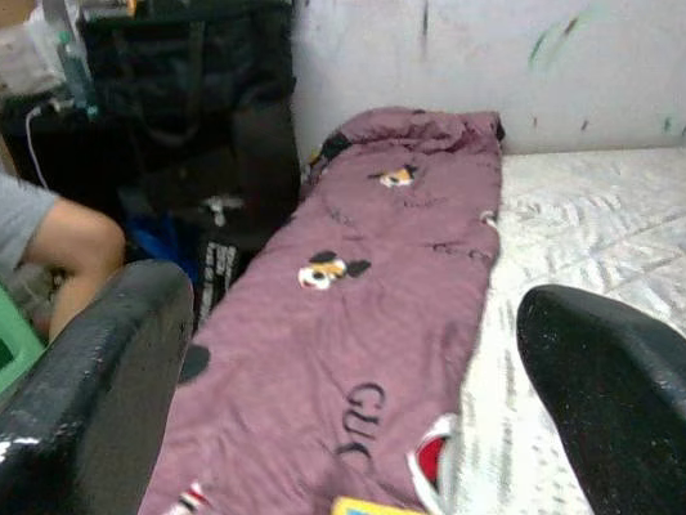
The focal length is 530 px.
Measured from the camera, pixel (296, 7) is 1427 millimetres away.
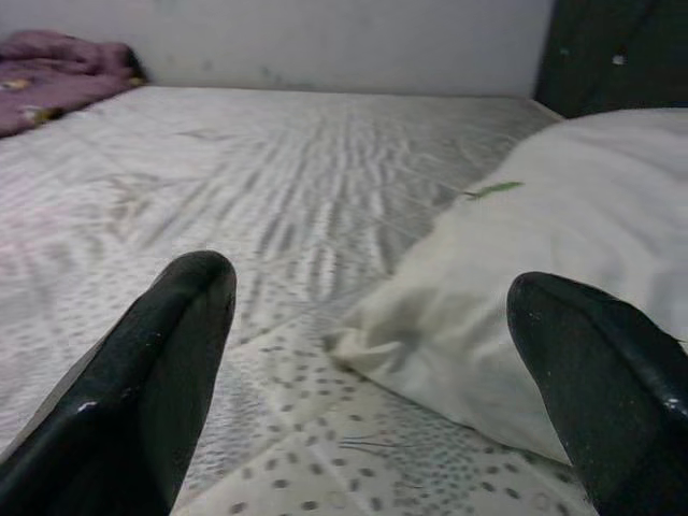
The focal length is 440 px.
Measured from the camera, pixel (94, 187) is 684 millimetres away.
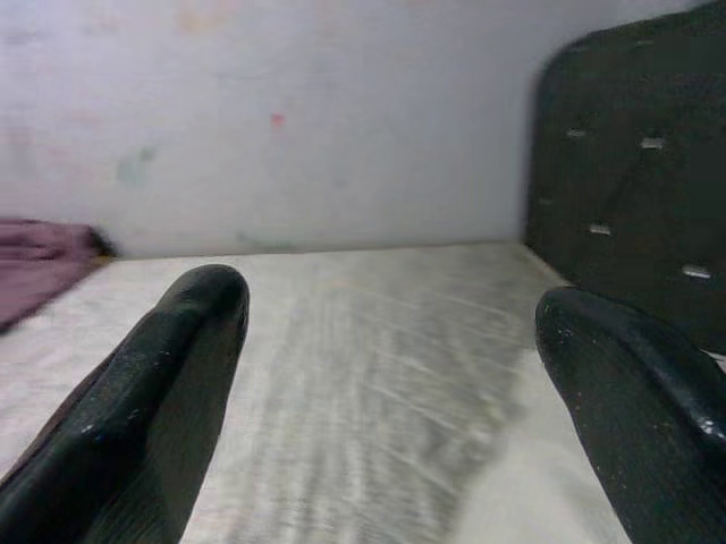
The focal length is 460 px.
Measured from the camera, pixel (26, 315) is 1059 millimetres away.
